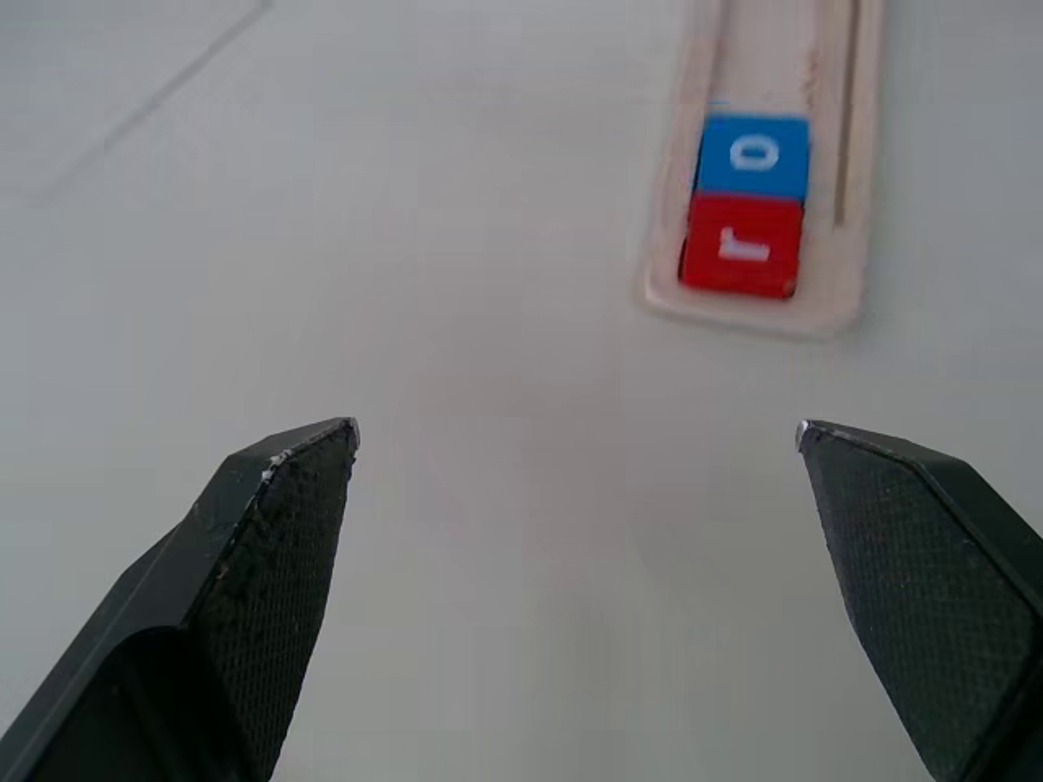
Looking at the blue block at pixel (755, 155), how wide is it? 1.2 inches wide.
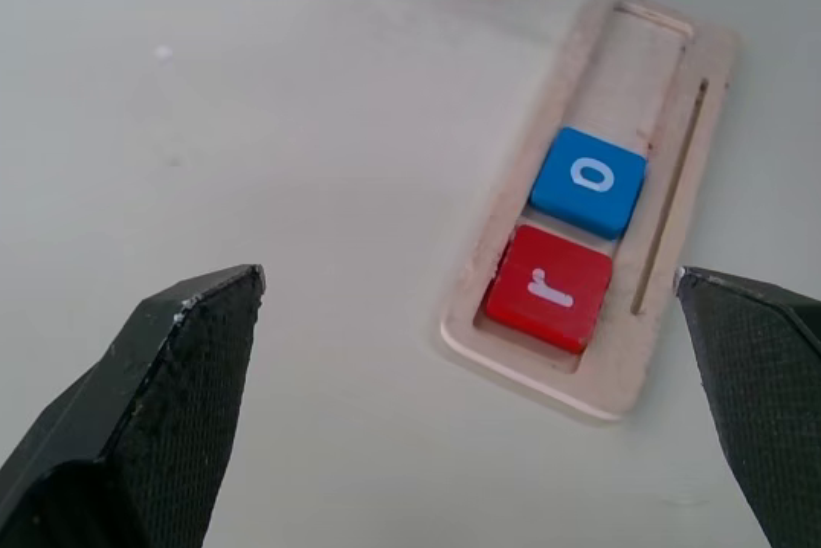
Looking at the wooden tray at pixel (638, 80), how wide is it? 2.4 inches wide.
